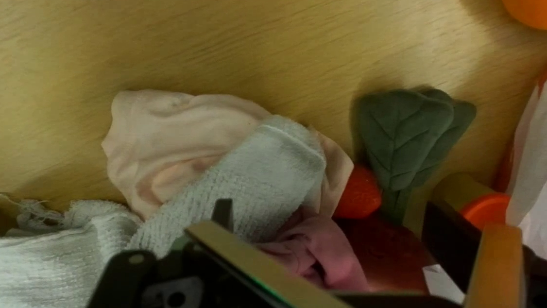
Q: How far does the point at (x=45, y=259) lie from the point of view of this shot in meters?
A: 0.265
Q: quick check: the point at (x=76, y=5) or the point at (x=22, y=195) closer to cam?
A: point at (x=76, y=5)
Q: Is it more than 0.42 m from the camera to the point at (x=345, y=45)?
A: no
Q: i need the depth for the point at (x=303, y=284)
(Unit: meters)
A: 0.086
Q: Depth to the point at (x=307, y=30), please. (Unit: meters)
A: 0.259
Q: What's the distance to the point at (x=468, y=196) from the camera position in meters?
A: 0.270
